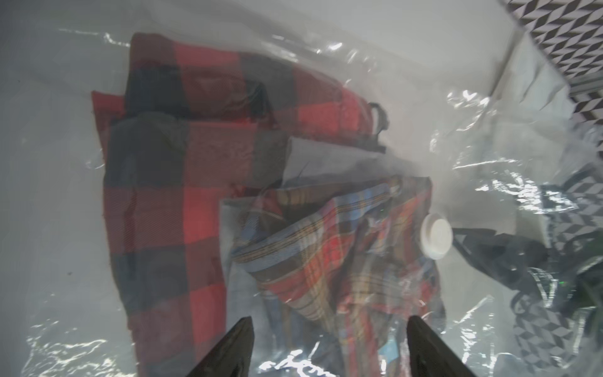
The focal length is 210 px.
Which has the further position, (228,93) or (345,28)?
(345,28)

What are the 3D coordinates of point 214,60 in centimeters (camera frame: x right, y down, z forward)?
(-8.1, -10.8, 18.3)

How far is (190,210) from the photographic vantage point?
0.587 feet

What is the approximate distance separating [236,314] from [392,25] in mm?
383

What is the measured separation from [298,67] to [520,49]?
1.621ft

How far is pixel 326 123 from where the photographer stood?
0.746ft

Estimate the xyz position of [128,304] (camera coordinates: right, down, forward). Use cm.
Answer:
(-14.9, 8.7, 17.5)

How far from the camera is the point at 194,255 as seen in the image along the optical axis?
0.186 meters

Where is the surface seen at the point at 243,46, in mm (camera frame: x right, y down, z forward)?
(-64, -135, 208)

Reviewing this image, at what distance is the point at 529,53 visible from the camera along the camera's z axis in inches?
17.11

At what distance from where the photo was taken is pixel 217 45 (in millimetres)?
197

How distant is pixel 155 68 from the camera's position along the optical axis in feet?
0.544

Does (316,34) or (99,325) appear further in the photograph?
(316,34)

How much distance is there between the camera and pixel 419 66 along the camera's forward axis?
1.078 ft

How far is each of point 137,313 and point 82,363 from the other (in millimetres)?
61

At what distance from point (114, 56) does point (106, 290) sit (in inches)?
7.07

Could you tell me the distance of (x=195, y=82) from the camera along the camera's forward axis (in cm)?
17.5

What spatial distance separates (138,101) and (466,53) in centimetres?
49.2

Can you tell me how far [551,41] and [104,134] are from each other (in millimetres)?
766

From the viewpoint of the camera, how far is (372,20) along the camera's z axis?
0.914 feet

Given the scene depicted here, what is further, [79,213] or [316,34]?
[316,34]
